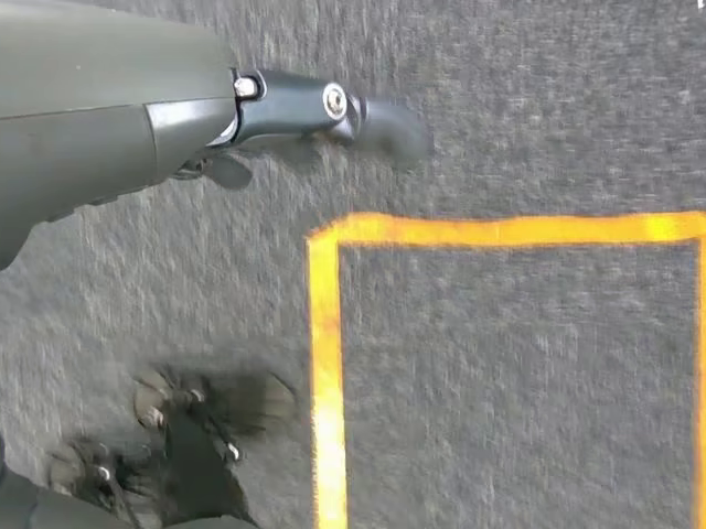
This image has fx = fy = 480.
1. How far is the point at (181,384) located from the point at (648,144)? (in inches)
Roughly 21.0 inches
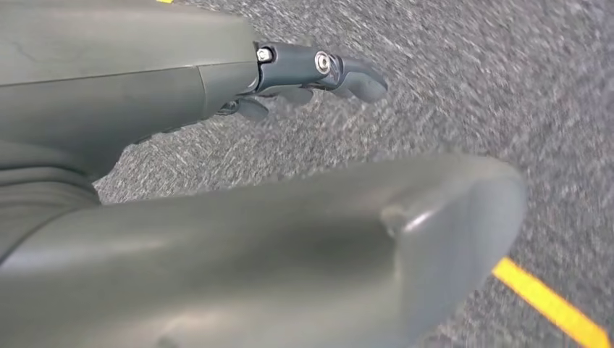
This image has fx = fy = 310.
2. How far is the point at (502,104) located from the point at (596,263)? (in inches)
Roughly 8.9 inches
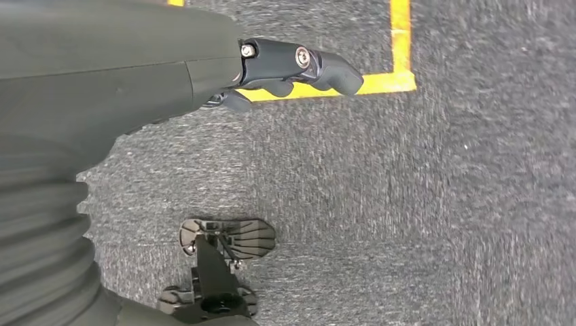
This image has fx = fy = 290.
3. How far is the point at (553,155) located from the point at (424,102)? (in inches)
Roughly 8.5 inches
